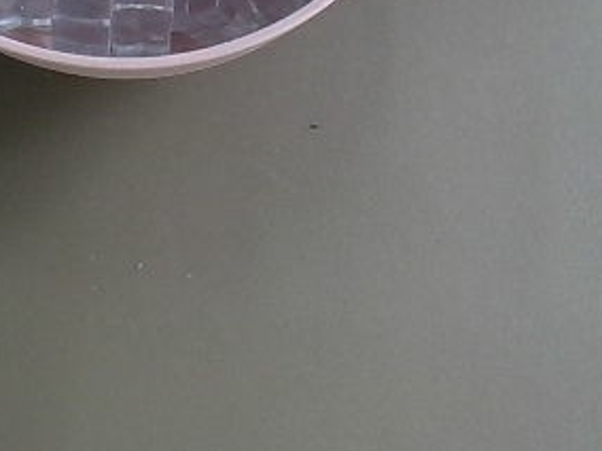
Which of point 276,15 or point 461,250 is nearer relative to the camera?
point 276,15

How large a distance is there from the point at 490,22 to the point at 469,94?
0.030m

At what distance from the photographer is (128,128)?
0.366 meters

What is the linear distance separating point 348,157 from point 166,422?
4.75 inches

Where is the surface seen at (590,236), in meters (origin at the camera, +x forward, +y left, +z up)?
(0.386, -0.109, -0.004)

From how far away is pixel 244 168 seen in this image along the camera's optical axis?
370 mm

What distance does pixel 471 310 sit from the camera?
1.233 feet

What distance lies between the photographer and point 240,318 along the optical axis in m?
0.363

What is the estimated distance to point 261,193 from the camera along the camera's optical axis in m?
0.370

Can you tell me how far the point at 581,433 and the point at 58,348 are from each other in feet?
0.646

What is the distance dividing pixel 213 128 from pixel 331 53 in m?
0.054

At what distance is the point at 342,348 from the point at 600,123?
13.2 cm

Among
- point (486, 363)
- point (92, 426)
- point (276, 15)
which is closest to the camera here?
point (276, 15)

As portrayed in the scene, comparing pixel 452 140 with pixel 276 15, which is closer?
pixel 276 15

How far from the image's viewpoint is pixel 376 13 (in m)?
0.385

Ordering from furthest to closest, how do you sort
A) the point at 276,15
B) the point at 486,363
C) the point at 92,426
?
the point at 486,363, the point at 92,426, the point at 276,15

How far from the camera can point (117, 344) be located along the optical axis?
356 millimetres

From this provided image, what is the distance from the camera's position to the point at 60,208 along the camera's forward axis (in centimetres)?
35.9

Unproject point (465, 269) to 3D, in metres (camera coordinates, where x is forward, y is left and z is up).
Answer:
(0.377, -0.061, -0.017)

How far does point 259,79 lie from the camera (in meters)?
0.376

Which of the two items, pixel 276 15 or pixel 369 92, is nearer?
pixel 276 15

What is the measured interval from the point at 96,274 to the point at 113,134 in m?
0.053

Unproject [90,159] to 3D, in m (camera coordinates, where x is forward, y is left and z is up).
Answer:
(0.363, 0.079, 0.025)
